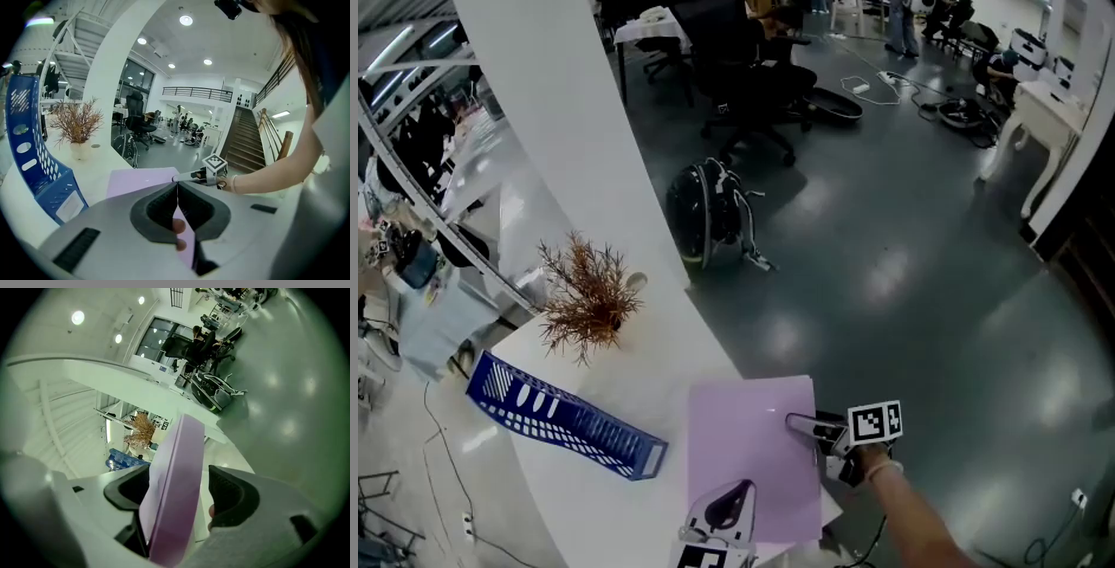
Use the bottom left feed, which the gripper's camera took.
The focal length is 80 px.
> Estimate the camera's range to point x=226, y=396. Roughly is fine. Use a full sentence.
Point x=226, y=396 lies at roughly 67 cm from the camera.
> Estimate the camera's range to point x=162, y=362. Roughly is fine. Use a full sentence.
Point x=162, y=362 lies at roughly 490 cm from the camera.
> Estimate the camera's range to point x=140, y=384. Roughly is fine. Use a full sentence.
Point x=140, y=384 lies at roughly 67 cm from the camera.
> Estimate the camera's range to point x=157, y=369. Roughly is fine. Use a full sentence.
Point x=157, y=369 lies at roughly 489 cm from the camera.
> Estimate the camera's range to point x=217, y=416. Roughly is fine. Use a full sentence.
Point x=217, y=416 lies at roughly 81 cm from the camera.
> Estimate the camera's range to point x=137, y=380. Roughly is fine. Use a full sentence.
Point x=137, y=380 lies at roughly 65 cm from the camera.
